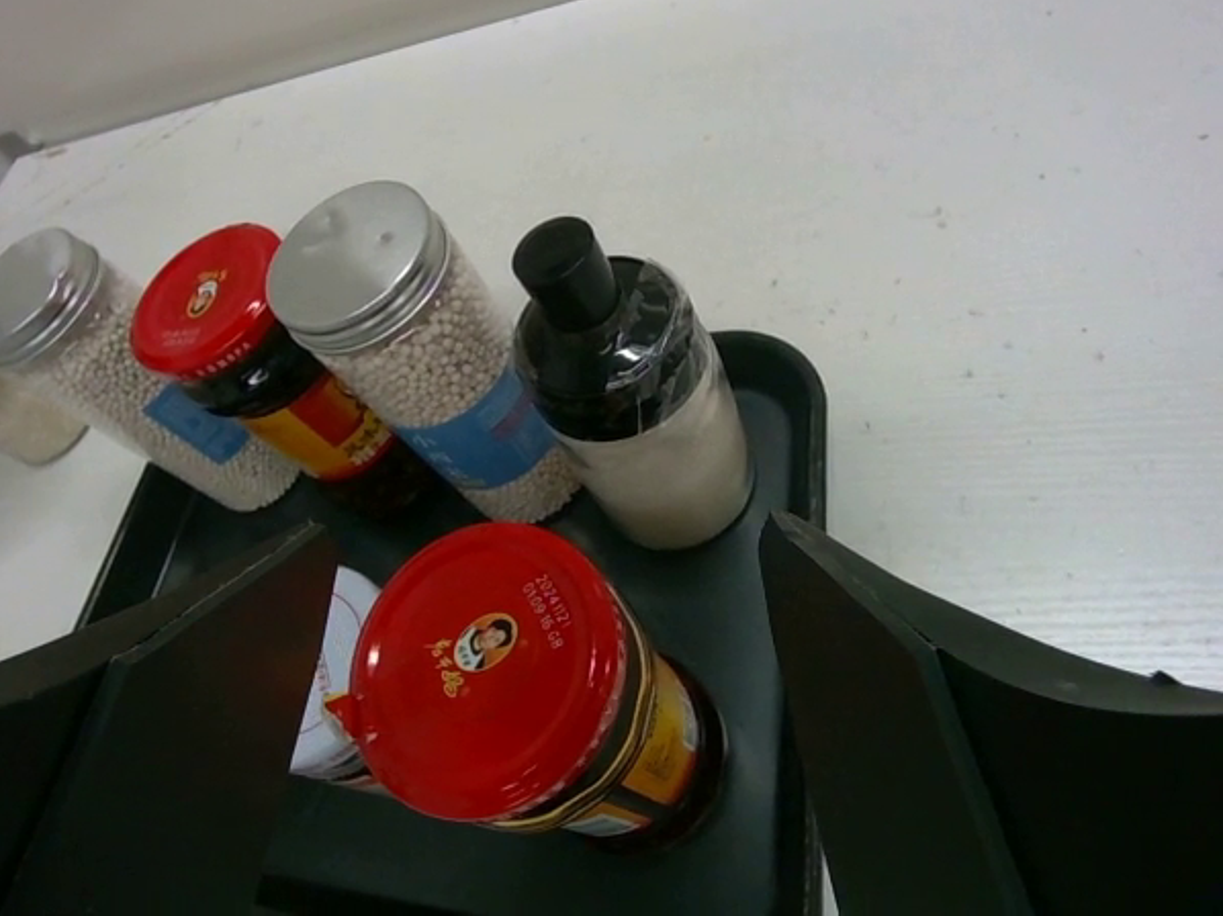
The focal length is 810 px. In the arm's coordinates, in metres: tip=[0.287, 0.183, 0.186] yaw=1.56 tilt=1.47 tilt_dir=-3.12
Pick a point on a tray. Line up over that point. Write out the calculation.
Tray: pixel (348, 849)
Spot straight below the gripper: (608, 604)
Gap right in the image ≈ -0.151 m
Gap up in the image ≈ -0.028 m
Image right, in the arm's axes = (cos(yaw), sin(yaw)) = (cos(1.56), sin(1.56)) = (0.011, 1.000)
Image up, in the arm's axes = (-sin(yaw), cos(yaw)) = (-1.000, 0.011)
Move = gap right × image right + gap up × image up = -0.151 × (0.011, 1.000) + (-0.028) × (-1.000, 0.011) = (0.026, -0.151) m
New position = tip + move = (0.287, 0.183) + (0.026, -0.151) = (0.313, 0.032) m
Length of the move = √(0.026² + (-0.151)²) = 0.153 m
Lined up already (within 0.02 m)? 0.153 ≥ 0.02, so no
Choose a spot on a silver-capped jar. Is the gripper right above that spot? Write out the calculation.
Silver-capped jar: pixel (375, 287)
Spot straight below the gripper: (608, 604)
Gap right in the image ≈ -0.059 m
Gap up in the image ≈ 0.097 m
Image right, in the arm's axes = (cos(yaw), sin(yaw)) = (cos(1.56), sin(1.56)) = (0.011, 1.000)
Image up, in the arm's axes = (-sin(yaw), cos(yaw)) = (-1.000, 0.011)
Move = gap right × image right + gap up × image up = -0.059 × (0.011, 1.000) + 0.097 × (-1.000, 0.011) = (-0.098, -0.058) m
New position = tip + move = (0.287, 0.183) + (-0.098, -0.058) = (0.189, 0.125) m
Length of the move = √((-0.098)² + (-0.058)²) = 0.114 m
Lined up (within 0.02 m)? 0.114 ≥ 0.02, so no
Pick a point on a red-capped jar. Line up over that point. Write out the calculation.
Red-capped jar: pixel (207, 332)
Spot straight below the gripper: (608, 604)
Gap right in the image ≈ -0.136 m
Gap up in the image ≈ 0.115 m
Image right, in the arm's axes = (cos(yaw), sin(yaw)) = (cos(1.56), sin(1.56)) = (0.011, 1.000)
Image up, in the arm's axes = (-sin(yaw), cos(yaw)) = (-1.000, 0.011)
Move = gap right × image right + gap up × image up = -0.136 × (0.011, 1.000) + 0.115 × (-1.000, 0.011) = (-0.116, -0.135) m
New position = tip + move = (0.287, 0.183) + (-0.116, -0.135) = (0.171, 0.048) m
Length of the move = √((-0.116)² + (-0.135)²) = 0.178 m
Lined up already (within 0.02 m)? 0.178 ≥ 0.02, so no
